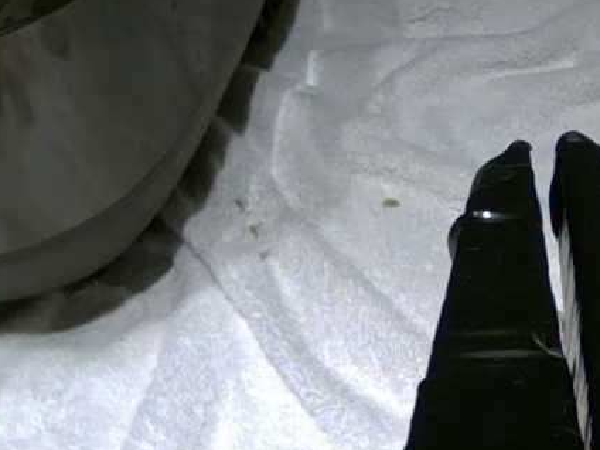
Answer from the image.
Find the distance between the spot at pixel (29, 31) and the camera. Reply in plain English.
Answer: The spot at pixel (29, 31) appears at a camera distance of 33.1 cm.
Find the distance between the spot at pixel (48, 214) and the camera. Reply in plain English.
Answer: The spot at pixel (48, 214) appears at a camera distance of 36.9 cm.
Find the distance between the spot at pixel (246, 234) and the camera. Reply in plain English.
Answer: The spot at pixel (246, 234) appears at a camera distance of 44.1 cm.
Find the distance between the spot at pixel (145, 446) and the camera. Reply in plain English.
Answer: The spot at pixel (145, 446) appears at a camera distance of 37.2 cm.
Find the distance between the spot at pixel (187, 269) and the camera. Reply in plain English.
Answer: The spot at pixel (187, 269) appears at a camera distance of 43.3 cm.
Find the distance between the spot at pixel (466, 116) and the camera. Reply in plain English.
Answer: The spot at pixel (466, 116) appears at a camera distance of 47.8 cm.
